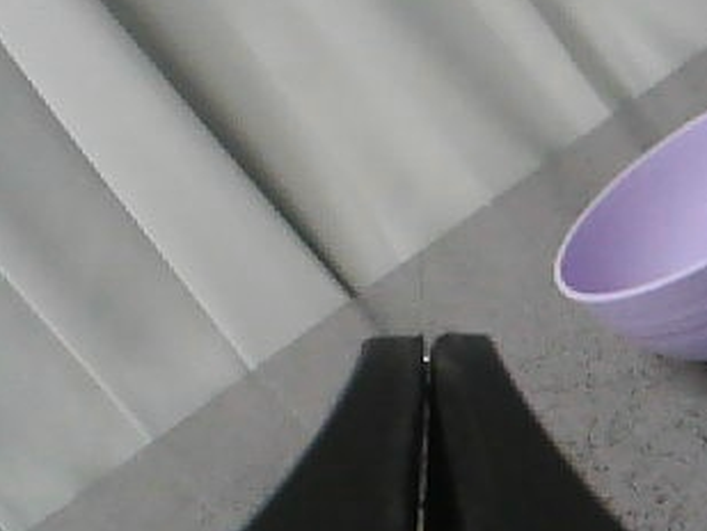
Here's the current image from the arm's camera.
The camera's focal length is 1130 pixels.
[request] Pick the nearer of the surface at (x=364, y=65) and the surface at (x=438, y=504). Answer in a sentence.
[reply] Depth-wise, of the surface at (x=364, y=65) and the surface at (x=438, y=504), the nearer is the surface at (x=438, y=504).
[request] For this image, determine the depth of the surface at (x=408, y=181). Tell me briefly.
[reply] The depth at the surface at (x=408, y=181) is 80.6 cm.
[request] Which is nearer in depth, the surface at (x=584, y=131) or the surface at (x=623, y=156)? Answer in a sentence.
[reply] Of the two, the surface at (x=584, y=131) and the surface at (x=623, y=156), the one nearest the camera is the surface at (x=623, y=156).
[request] distance from the surface at (x=364, y=65) to the surface at (x=584, y=131)? Answer in a sentence.
[reply] The vector from the surface at (x=364, y=65) to the surface at (x=584, y=131) has a length of 16.1 cm.
[request] If I drew a straight line from the surface at (x=154, y=136) to the surface at (x=438, y=504), how long would it be? Answer in a sentence.
[reply] Going straight from the surface at (x=154, y=136) to the surface at (x=438, y=504) covers 71.4 cm.
